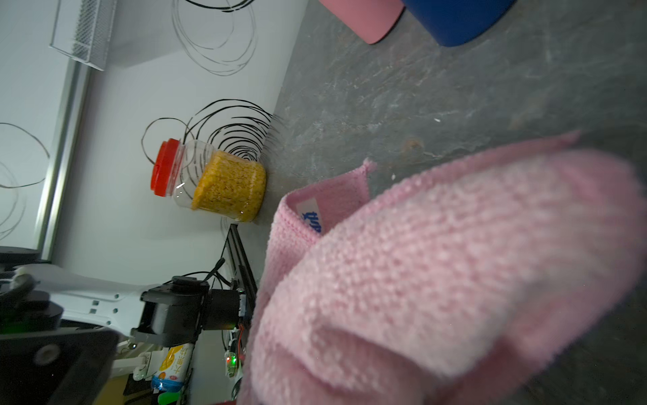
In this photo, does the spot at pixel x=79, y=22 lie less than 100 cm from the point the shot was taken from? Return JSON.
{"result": true}
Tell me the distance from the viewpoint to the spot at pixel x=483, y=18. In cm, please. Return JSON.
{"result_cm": 15.2}
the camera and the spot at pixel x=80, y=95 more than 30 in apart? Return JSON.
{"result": false}
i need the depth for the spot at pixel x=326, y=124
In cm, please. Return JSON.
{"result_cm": 33.1}
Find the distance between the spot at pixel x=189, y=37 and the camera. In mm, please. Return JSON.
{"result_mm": 540}
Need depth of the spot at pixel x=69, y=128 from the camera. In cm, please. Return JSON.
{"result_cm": 47.0}
